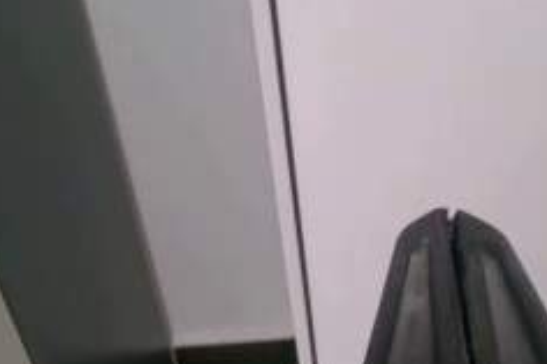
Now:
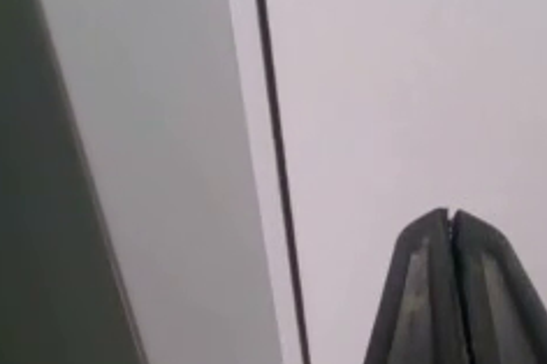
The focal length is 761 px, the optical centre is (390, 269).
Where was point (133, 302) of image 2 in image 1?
[153, 257]
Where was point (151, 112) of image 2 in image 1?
[172, 89]
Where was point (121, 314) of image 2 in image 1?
[144, 266]
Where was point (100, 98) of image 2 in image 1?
[129, 77]
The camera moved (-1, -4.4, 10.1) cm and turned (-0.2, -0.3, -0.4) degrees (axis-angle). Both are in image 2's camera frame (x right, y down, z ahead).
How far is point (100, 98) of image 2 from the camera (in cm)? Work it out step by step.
Same point in image 1: (129, 77)
Lens distortion: small
Without the rotation = (129, 77) rotated by (0.2, 0.3, 0.4) degrees = (135, 73)
Shift in x = 135 - 100 = 35 px
Pixels from centre = 135 - 390 = -255 px
Depth = (focal length * move right - pixels from centre * move ahead) / shift = (761 * (-1) - (-255) * 10.1) / 35 = (-761 - (-2575.5)) / 35 = 1814.5 / 35 = 51.8 cm
